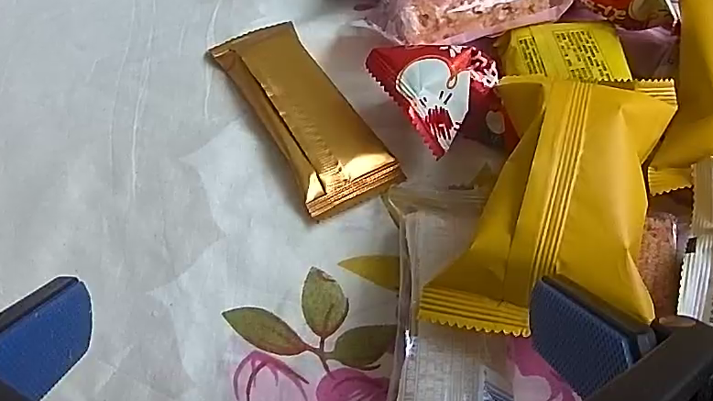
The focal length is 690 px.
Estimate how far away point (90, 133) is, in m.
0.29
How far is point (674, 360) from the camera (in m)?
0.08
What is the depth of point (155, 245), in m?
0.26
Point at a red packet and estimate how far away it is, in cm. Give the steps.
Pixel: (444, 89)
Edges: (430, 45), (443, 155)
Size in the image = √((443 − 430)² + (155 − 45)²) = 111 px
True size ≈ 4.2 cm
Depth = focal length × true size / size in the image = 690 × 4.2 / 111 = 26.1 cm
